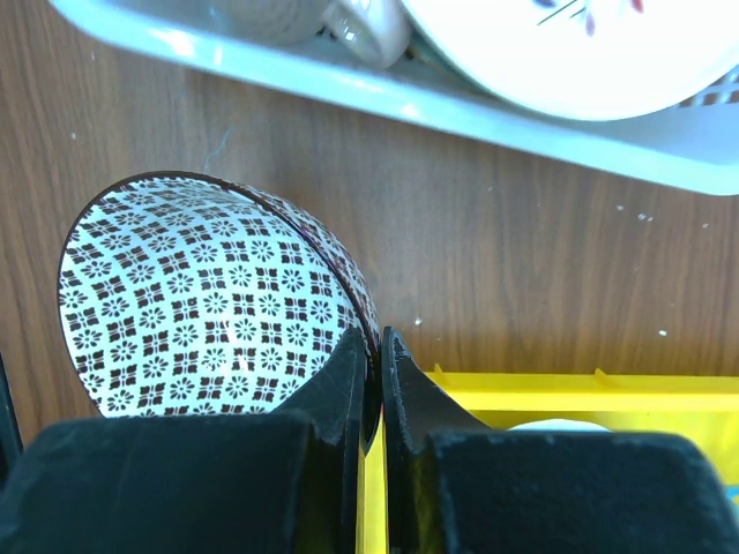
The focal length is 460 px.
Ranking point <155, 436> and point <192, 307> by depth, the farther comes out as point <192, 307>.
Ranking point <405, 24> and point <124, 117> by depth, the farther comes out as point <124, 117>.
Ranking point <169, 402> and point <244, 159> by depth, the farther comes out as point <244, 159>.
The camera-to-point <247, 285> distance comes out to 17.7 centimetres.
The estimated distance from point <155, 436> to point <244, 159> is 28.0 centimetres.
